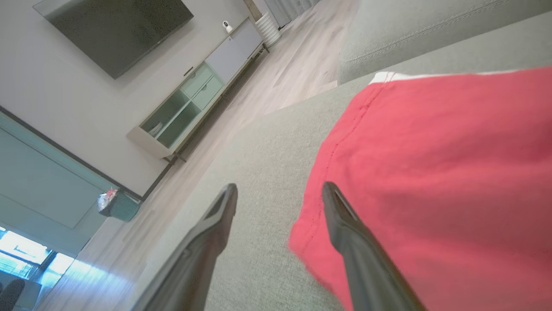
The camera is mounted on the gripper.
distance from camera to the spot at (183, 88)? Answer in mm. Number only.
2095

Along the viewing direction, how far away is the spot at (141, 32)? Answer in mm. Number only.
2136

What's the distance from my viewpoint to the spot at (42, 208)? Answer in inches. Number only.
70.6

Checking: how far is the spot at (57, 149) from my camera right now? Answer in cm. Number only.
167.3

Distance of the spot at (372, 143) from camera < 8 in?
Yes.

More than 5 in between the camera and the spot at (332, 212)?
No.

